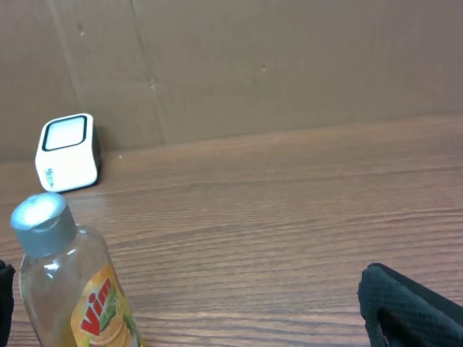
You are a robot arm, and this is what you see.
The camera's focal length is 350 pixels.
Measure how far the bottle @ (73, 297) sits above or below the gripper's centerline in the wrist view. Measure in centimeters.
8.7 cm down.
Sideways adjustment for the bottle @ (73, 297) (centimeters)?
6.9 cm left.
